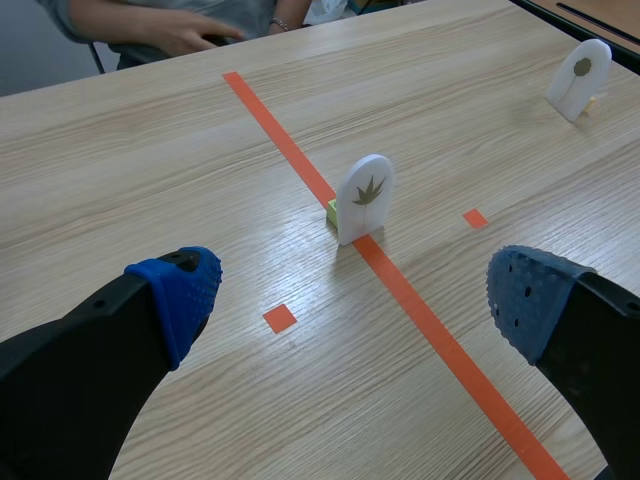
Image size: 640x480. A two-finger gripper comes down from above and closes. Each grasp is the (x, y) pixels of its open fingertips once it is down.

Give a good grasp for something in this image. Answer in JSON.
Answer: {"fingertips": [[322, 209], [405, 168]]}

